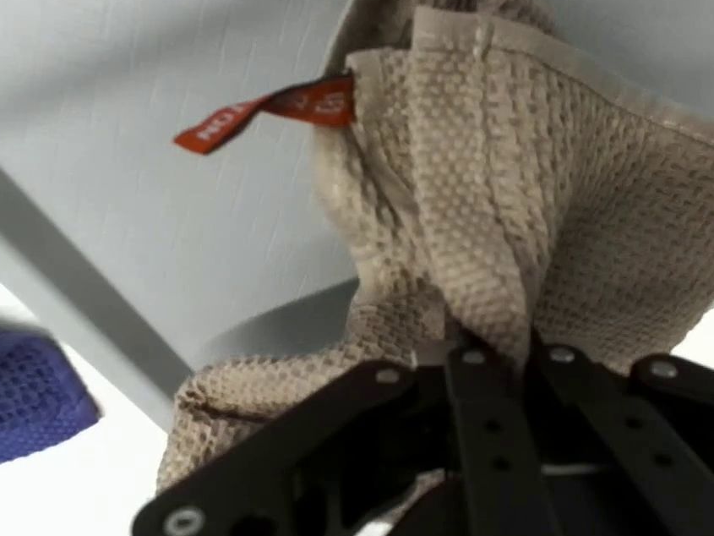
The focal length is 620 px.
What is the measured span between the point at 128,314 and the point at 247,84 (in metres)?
0.097

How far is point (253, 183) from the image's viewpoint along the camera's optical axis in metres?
0.219

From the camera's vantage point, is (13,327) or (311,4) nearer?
(311,4)

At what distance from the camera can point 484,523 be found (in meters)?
0.076

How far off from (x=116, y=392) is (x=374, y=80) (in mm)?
178

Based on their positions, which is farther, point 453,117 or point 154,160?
point 154,160

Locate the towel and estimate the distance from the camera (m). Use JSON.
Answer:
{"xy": [480, 179], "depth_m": 0.139}

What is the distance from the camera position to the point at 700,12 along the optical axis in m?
0.224

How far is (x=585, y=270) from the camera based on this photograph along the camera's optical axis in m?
0.167

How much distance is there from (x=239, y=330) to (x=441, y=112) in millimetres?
144

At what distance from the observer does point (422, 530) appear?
8.5 centimetres

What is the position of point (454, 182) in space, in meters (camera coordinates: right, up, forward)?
(0.022, 0.019, 0.139)

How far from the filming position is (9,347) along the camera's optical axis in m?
0.214

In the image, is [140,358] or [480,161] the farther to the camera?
[140,358]

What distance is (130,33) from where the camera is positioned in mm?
185

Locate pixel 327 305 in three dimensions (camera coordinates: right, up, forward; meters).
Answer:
(-0.012, -0.016, 0.255)

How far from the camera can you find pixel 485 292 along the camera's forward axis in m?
0.134

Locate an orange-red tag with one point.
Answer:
(324,102)

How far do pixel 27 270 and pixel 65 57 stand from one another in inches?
2.68
